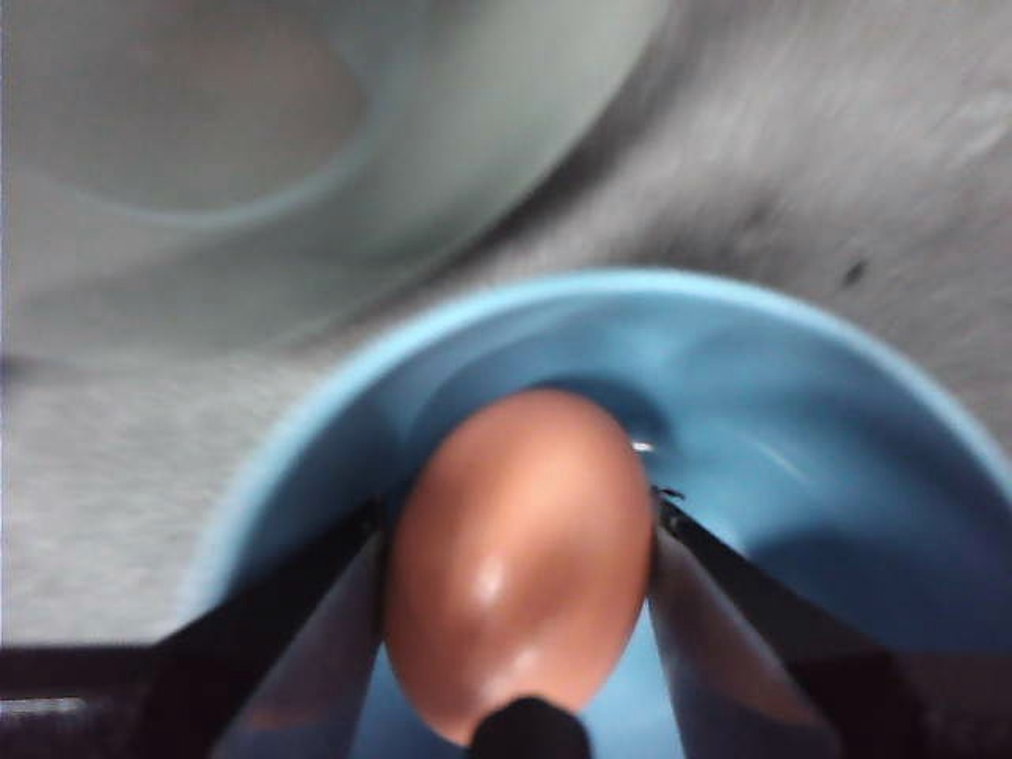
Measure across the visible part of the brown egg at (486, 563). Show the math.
Physical size ≈ 4.0 cm
Edges: (392, 550), (646, 586)
Apparent size = sqrt((646 - 392)^2 + (586 - 550)^2) = 257 px
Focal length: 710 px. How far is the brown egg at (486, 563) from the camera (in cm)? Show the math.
Depth = focal length * physical size / apparent size = 710 * 4.0 / 257 = 11.1 cm
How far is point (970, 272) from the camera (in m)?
0.153
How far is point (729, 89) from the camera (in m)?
0.157
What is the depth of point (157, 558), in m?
0.152
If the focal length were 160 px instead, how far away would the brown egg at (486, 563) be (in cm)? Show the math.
Depth = focal length * physical size / apparent size = 160 * 4.0 / 257 = 2.5 cm
